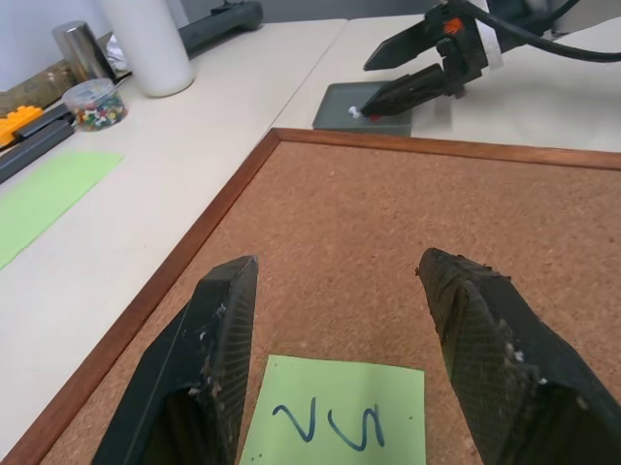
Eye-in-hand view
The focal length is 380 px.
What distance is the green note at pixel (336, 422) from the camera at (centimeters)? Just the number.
16.7
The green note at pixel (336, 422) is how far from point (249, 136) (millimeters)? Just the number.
296
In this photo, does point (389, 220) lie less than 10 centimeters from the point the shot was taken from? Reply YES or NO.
NO
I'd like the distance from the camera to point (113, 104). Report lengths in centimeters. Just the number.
47.9
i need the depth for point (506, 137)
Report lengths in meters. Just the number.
0.306
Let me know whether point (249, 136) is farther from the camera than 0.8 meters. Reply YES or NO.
NO
